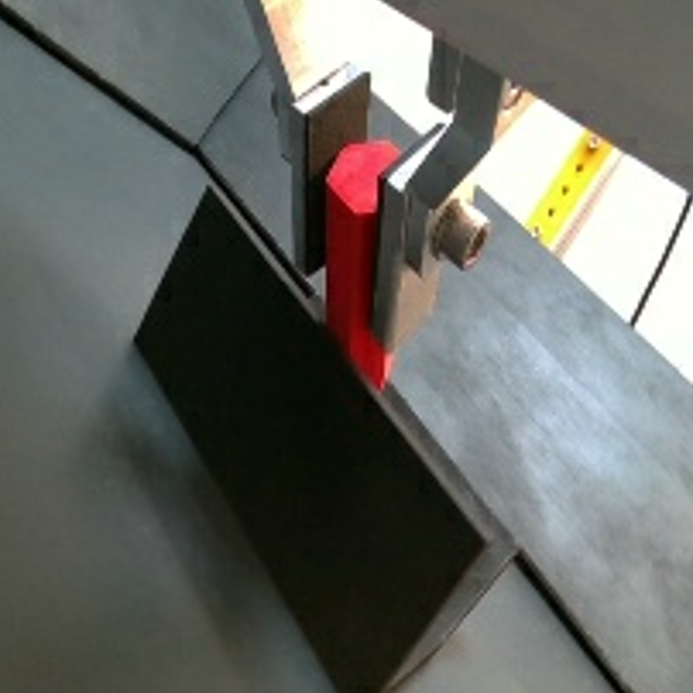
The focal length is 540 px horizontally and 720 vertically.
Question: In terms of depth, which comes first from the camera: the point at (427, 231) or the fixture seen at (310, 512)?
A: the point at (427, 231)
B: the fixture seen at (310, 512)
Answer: A

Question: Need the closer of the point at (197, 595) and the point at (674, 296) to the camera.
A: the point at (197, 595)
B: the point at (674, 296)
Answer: A

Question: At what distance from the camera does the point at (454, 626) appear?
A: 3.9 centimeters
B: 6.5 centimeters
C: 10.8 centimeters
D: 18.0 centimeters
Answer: D

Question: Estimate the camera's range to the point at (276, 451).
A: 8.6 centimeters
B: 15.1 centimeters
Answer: B

